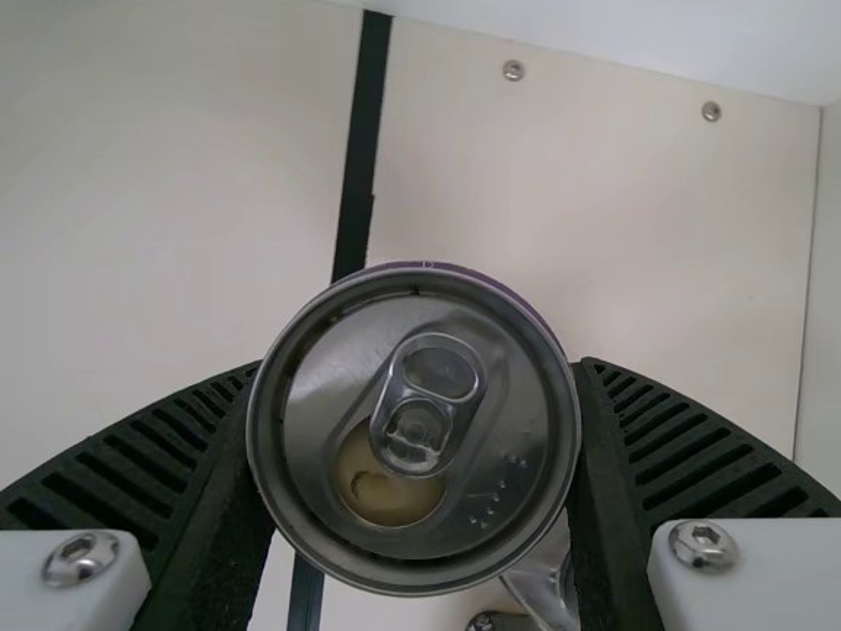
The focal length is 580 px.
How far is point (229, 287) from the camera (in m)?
0.331
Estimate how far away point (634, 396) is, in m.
0.103
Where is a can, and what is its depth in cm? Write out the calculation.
Location: (413, 415)
Edges: (247, 428), (580, 428)
Apparent size = 580 - 247 = 333 px
Real size ≈ 5.4 cm
Depth = focal length × real size / apparent size = 580 × 5.4 / 333 = 9.4 cm
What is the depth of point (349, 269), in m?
0.343
